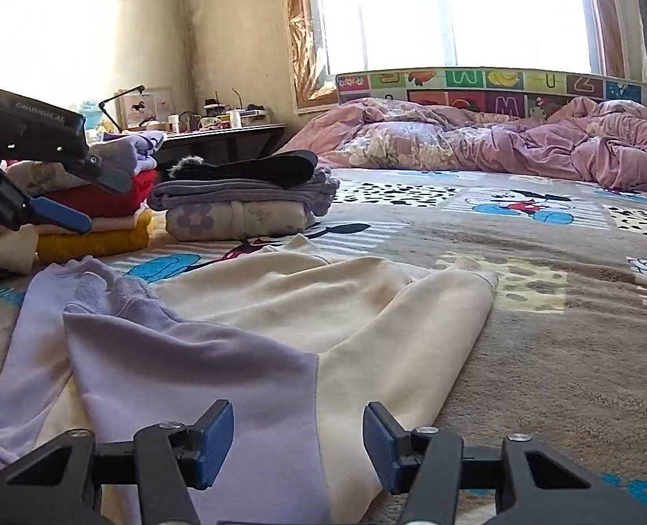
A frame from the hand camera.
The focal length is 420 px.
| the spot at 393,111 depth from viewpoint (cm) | 167 |
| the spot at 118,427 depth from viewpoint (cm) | 18 |
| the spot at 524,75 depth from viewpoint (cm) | 150 |
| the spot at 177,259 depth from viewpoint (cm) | 52 |
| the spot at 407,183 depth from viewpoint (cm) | 109 |
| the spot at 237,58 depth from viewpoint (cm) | 219 |
